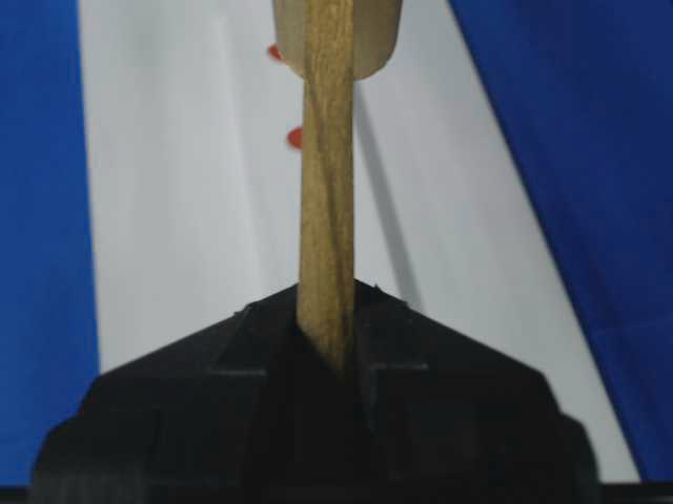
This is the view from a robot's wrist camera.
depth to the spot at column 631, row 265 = 36.0cm.
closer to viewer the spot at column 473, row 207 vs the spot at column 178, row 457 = The spot at column 178, row 457.
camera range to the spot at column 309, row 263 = 11.6cm.
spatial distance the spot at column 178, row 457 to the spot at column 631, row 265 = 33.9cm.
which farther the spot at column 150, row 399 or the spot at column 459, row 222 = The spot at column 459, row 222.
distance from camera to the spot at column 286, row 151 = 36.0cm.
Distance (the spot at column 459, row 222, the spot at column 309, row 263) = 25.6cm.
